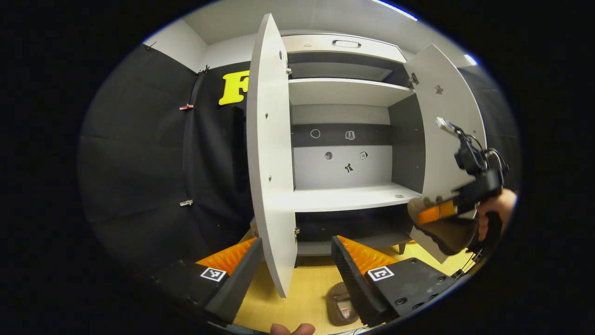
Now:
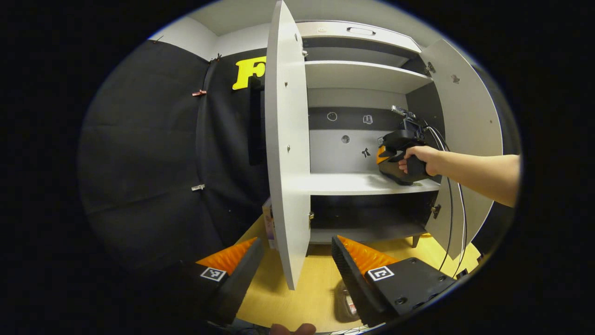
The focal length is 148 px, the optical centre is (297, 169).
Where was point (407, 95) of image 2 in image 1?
[389, 108]
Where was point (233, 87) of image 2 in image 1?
[219, 102]
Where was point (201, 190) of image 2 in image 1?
[189, 206]
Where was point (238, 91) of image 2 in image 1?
[224, 107]
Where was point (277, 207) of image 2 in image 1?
[263, 230]
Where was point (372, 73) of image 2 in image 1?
[355, 90]
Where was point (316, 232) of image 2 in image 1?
[303, 246]
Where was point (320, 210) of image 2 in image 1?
[305, 225]
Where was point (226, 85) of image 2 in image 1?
[213, 100]
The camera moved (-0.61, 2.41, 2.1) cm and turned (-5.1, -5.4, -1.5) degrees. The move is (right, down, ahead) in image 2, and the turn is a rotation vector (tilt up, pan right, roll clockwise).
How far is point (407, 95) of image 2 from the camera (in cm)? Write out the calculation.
Same point in image 1: (389, 108)
Lens distortion: too large to triangulate
Depth: about 47.7 cm
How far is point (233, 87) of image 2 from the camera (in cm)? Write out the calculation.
Same point in image 1: (219, 102)
Lens distortion: too large to triangulate
Depth: about 79.2 cm
